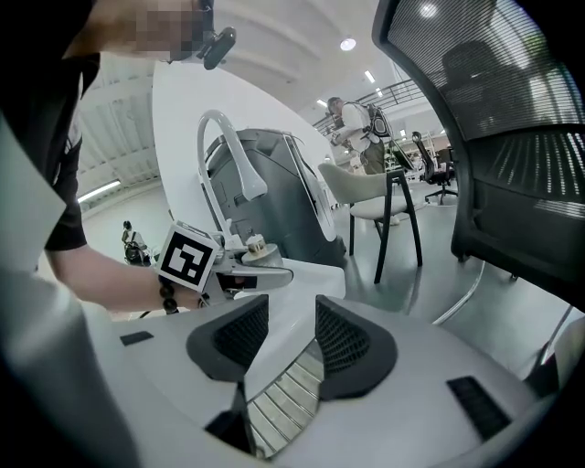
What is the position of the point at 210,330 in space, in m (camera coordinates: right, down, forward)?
(-0.039, 0.047, 0.052)

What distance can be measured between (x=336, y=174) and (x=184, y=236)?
724mm

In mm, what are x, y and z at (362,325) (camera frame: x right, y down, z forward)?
(37, 51, 62)

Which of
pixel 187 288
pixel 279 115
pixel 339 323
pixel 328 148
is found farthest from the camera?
pixel 328 148

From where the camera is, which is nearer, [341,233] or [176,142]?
[176,142]

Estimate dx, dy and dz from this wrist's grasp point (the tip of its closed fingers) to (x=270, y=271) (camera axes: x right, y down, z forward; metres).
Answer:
(-0.027, 0.007, 0.092)

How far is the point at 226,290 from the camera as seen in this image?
181mm

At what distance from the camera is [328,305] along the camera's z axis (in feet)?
0.29

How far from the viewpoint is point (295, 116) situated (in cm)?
272.5

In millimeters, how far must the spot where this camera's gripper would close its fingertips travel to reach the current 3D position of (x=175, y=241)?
140

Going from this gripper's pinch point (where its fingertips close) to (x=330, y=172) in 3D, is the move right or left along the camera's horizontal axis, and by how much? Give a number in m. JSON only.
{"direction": "right", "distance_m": 0.210}

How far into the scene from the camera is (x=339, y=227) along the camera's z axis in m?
2.02

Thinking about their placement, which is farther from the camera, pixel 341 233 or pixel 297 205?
pixel 341 233

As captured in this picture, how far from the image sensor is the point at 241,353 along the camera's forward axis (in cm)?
7.0

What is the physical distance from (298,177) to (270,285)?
681 mm

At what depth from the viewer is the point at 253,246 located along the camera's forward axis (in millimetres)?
229

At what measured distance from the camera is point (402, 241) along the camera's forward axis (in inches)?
41.72

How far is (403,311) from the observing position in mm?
498

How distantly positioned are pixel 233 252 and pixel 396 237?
145.5 centimetres

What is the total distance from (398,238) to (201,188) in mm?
1688

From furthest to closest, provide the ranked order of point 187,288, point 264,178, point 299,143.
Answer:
point 299,143
point 264,178
point 187,288

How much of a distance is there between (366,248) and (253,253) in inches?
49.28

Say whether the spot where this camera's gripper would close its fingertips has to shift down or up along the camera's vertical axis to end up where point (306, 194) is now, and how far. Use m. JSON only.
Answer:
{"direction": "up", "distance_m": 0.270}

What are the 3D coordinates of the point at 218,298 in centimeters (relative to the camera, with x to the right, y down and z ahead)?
(-10.2, 9.1, 16.5)

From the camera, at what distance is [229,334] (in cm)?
6.2

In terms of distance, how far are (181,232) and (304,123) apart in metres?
3.88

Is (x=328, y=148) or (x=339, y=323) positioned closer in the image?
(x=339, y=323)
